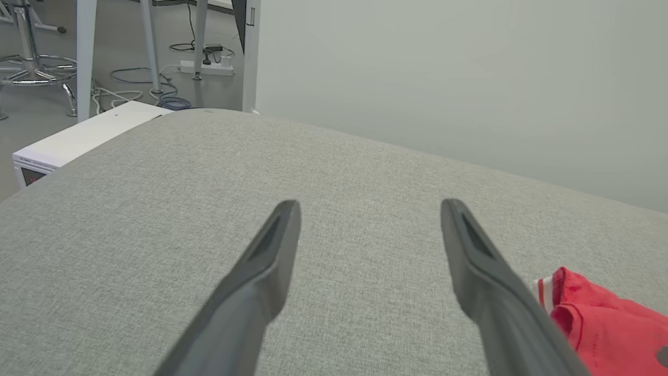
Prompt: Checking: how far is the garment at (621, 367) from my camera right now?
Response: 21.7 centimeters.

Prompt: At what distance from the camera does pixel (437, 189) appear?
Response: 40.8 centimeters.

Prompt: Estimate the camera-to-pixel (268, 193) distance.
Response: 35.6 centimeters.

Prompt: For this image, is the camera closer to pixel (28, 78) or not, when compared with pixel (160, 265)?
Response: No.

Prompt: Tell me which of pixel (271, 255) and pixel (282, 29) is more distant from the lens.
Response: Pixel (282, 29).

